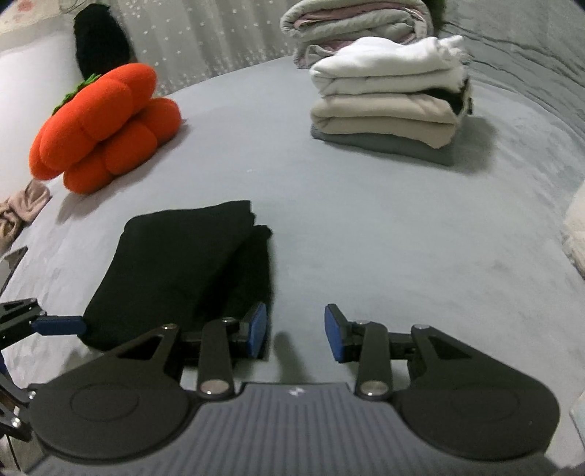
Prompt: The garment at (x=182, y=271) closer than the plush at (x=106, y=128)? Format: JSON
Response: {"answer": true}

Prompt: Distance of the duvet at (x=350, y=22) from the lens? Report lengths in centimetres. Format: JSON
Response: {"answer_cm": 66.1}

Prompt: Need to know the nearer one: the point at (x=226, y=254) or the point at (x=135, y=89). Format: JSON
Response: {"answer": "point at (x=226, y=254)"}

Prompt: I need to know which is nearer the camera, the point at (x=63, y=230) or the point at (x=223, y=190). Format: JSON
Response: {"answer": "point at (x=223, y=190)"}

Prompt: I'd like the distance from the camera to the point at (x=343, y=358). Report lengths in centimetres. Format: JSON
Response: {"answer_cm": 9.1}

